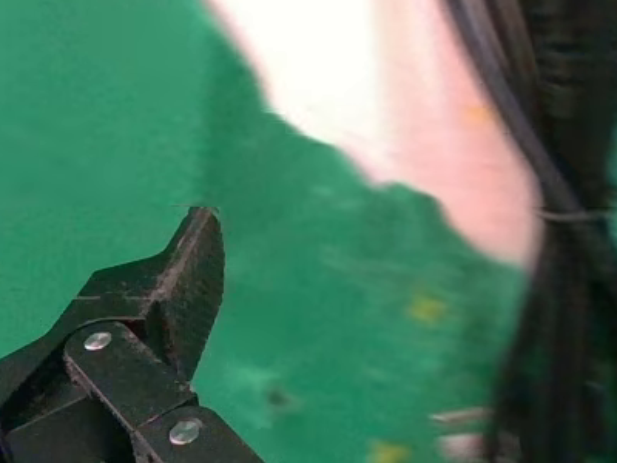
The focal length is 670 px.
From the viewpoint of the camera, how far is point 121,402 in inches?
3.89

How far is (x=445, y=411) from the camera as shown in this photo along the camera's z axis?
0.725ft

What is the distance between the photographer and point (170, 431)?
9.2 centimetres

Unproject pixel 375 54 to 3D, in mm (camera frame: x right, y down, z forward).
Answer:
(20, -51, 190)

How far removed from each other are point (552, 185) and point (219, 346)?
138 millimetres

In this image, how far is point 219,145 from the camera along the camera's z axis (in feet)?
0.75

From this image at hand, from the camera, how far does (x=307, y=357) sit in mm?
239

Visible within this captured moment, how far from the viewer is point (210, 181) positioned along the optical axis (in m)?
0.23

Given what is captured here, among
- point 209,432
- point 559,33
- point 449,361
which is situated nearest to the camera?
point 209,432

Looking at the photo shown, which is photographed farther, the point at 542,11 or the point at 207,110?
the point at 207,110

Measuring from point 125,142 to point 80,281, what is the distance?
0.226ft

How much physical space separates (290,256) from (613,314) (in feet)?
0.34

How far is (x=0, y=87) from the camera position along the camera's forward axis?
0.876 ft

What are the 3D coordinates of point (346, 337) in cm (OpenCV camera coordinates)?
(1.3, 3.5, 22.9)

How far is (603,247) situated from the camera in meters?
0.18

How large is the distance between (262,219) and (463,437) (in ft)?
0.32

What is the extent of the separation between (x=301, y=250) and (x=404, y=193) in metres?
0.04

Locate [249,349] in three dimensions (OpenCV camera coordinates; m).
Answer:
(-0.020, 0.042, 0.251)

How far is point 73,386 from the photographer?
111 mm

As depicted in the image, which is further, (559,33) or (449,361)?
(449,361)

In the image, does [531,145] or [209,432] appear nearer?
[209,432]

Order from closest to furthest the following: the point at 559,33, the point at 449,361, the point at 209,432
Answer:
the point at 209,432 → the point at 559,33 → the point at 449,361

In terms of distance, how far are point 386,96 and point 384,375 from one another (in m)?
0.09
